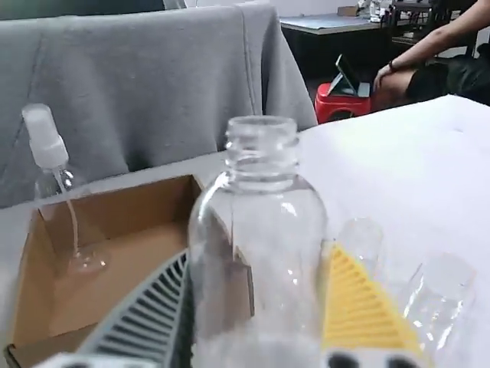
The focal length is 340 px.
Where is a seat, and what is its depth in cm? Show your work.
Location: (153, 83)
Edge pixels: (119, 15), (158, 165)
Size in the image = sqrt((158 - 119)^2 + (165 - 15)^2) = 155 px
Real size ≈ 19.2 cm
Distance from the camera = focal length * real size / size in the image = 340 * 19.2 / 155 = 42.1 cm
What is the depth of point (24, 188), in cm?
41.4
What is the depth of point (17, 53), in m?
0.330
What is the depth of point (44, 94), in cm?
36.1
